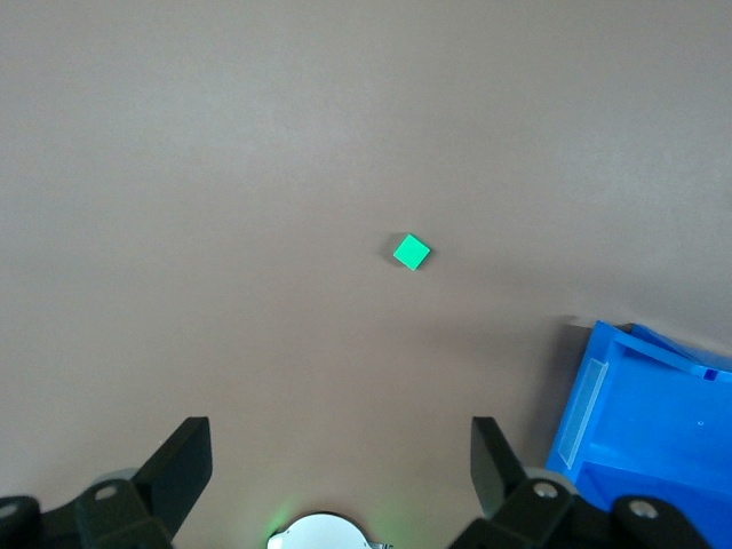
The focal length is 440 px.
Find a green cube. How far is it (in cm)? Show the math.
Location: (410, 252)
Edges: (402, 263), (419, 241)
Span in the image = sqrt((419 - 402)**2 + (263 - 241)**2) = 28 px
True span ~ 3.7 cm
Depth = focal length * true span / span in the image = 440 * 3.7 / 28 = 58.1 cm
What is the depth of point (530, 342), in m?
0.632
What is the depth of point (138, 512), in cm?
9.6
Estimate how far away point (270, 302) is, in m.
0.649
